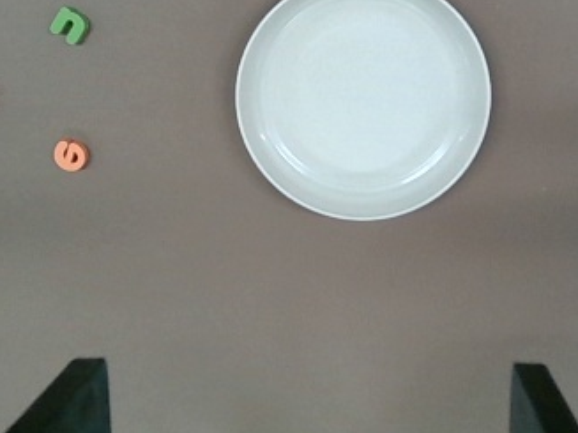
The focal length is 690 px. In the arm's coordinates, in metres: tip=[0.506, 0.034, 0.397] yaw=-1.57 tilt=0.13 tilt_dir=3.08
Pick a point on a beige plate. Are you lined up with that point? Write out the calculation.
Beige plate: at (365, 98)
Going straight down, the gripper lands at: (346, 85)
Offset right in the image ≈ 0.015 m
Offset up in the image ≈ -0.011 m
Image right, in the arm's axes = (cos(yaw), sin(yaw)) = (cos(-1.57), sin(-1.57)) = (0.001, -1.000)
Image up, in the arm's axes = (-sin(yaw), cos(yaw)) = (1.000, 0.001)
Move = offset right × image right + offset up × image up = 0.015 × (0.001, -1.000) + (-0.011) × (1.000, 0.001) = (-0.011, -0.015) m
Goal = tip + move = (0.506, 0.034) + (-0.011, -0.015) = (0.495, 0.019) m
Length of the move = √((-0.011)² + (-0.015)²) = 0.019 m
Lined up (within 0.02 m)? 0.019 < 0.02, so yes
